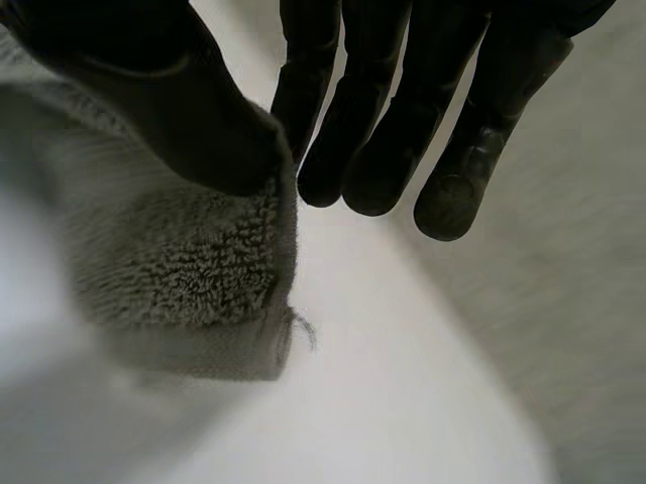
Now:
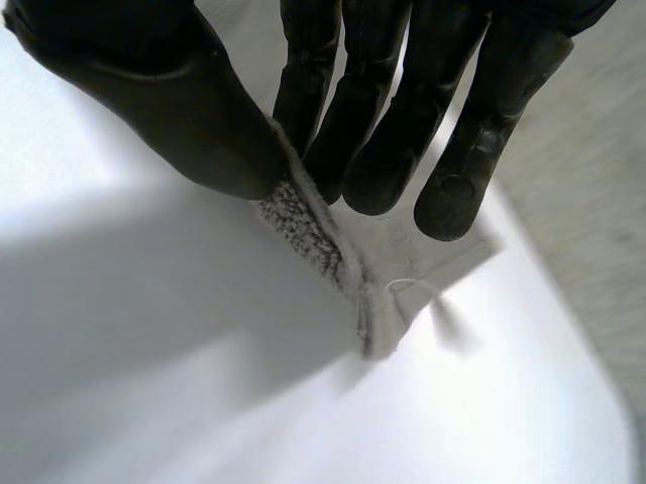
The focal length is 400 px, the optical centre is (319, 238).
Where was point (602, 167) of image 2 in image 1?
[477, 233]
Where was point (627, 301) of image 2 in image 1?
[517, 347]
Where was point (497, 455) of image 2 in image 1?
out of view
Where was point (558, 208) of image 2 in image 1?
[450, 269]
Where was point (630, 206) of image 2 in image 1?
[504, 263]
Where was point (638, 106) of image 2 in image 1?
[494, 183]
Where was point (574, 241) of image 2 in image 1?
[468, 297]
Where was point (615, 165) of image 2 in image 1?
[487, 231]
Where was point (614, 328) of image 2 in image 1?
[511, 372]
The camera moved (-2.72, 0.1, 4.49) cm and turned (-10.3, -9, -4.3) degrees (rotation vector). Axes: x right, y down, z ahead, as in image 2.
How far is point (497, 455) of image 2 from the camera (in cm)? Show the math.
Match in image 1: out of view, so can't triangulate
Depth by eye ≈ 31.9 cm
